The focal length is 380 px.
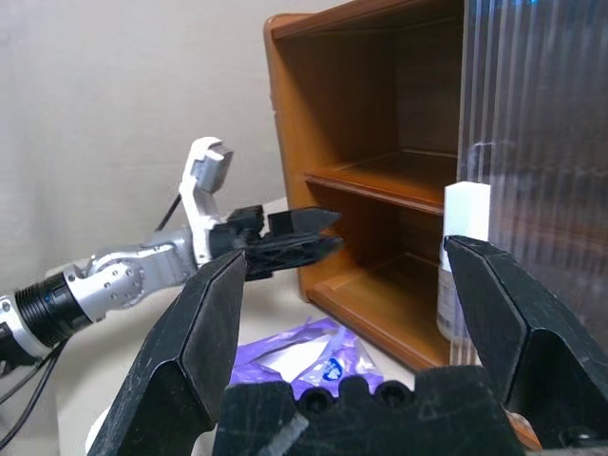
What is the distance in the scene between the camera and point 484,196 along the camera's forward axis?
22.2cm

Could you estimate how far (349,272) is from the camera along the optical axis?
1.548 feet

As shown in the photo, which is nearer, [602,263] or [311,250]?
[602,263]

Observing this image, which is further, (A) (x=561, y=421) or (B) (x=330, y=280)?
(B) (x=330, y=280)

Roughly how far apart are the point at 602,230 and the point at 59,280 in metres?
0.37

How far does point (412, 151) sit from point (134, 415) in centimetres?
46.7

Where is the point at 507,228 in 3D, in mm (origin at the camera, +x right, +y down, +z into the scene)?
(132, 0, 233)

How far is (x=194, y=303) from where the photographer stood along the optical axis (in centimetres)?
8.0

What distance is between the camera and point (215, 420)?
7.7 cm

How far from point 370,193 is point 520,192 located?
128 mm

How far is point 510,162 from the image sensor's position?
220 millimetres

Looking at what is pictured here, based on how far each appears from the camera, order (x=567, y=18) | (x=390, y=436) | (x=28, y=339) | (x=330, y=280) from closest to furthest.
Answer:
1. (x=390, y=436)
2. (x=567, y=18)
3. (x=28, y=339)
4. (x=330, y=280)

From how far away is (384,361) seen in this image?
13.59 inches

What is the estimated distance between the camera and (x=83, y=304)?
296 millimetres

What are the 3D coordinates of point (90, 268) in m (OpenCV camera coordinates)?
(-0.172, 0.033, 0.303)

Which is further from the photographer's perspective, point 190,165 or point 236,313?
point 190,165

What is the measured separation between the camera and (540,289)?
7.5cm

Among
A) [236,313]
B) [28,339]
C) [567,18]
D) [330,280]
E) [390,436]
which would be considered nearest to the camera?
[390,436]

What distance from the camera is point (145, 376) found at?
0.06 meters

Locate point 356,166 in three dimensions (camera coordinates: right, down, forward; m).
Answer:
(0.064, -0.069, 0.416)

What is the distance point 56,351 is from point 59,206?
0.64 meters

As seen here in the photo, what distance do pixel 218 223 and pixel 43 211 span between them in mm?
713
